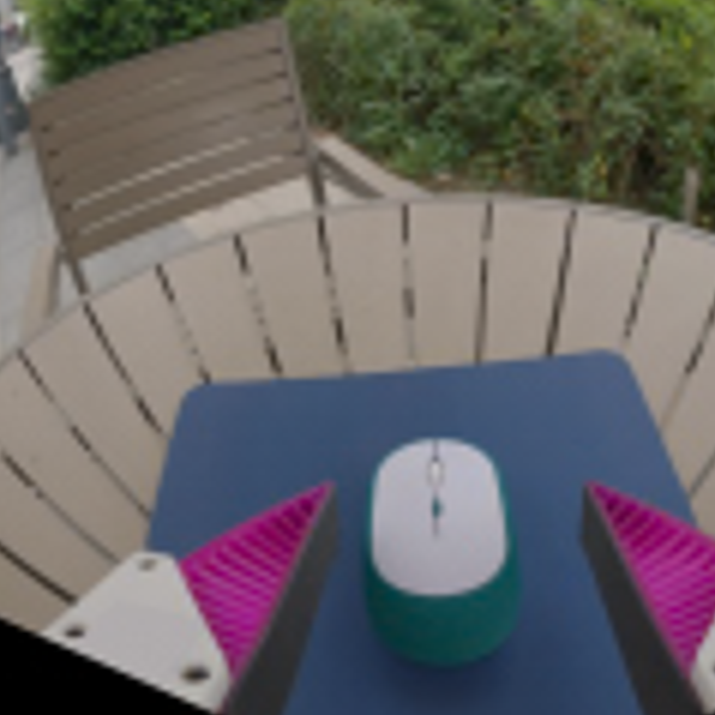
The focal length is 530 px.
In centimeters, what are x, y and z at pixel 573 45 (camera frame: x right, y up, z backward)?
(68.9, 104.2, -142.3)

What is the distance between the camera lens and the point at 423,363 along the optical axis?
0.303 meters

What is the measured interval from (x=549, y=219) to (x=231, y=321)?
0.851ft

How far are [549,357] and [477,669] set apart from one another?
0.584ft

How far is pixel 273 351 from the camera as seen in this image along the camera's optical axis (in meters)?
0.330

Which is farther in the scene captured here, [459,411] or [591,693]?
[459,411]

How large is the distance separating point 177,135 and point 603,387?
0.762 meters

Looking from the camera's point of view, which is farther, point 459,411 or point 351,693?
point 459,411

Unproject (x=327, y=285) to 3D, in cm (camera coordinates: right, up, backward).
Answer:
(-2.2, 5.0, -36.8)

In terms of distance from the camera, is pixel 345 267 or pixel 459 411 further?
pixel 345 267

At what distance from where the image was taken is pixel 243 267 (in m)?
0.399

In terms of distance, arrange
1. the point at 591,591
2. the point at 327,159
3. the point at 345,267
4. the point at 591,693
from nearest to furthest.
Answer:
the point at 591,693 < the point at 591,591 < the point at 345,267 < the point at 327,159

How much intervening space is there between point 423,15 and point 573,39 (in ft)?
2.793

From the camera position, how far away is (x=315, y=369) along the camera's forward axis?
31.1 cm

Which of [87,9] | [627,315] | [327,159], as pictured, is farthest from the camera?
[87,9]

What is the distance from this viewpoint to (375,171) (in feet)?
2.502

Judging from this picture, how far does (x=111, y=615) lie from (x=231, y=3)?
341.2 cm

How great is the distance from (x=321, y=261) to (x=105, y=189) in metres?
0.569

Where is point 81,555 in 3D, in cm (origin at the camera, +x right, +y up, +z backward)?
(-15.3, -10.8, -23.6)

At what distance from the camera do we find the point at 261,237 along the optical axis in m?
0.427

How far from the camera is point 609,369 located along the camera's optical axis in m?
0.271

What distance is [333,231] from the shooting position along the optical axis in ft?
1.366

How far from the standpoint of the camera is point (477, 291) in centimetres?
34.2
